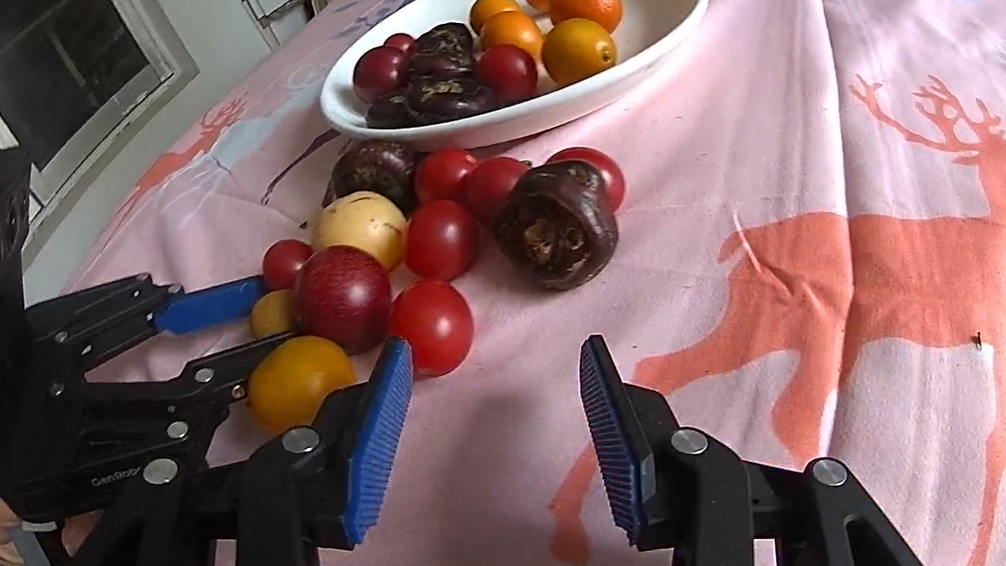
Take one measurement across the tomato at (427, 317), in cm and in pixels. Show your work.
Physical span ≈ 3.0 cm
Edge pixels: (409, 287), (457, 366)
Apparent span = √((457 - 409)² + (366 - 287)²) = 92 px
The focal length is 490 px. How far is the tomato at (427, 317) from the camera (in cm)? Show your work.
Distance from the camera = focal length · physical span / apparent span = 490 · 3.0 / 92 = 16.0 cm
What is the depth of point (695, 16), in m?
0.212
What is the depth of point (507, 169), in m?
0.191
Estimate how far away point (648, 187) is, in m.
0.190
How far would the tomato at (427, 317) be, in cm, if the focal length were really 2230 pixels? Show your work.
Distance from the camera = focal length · physical span / apparent span = 2230 · 3.0 / 92 = 72.7 cm
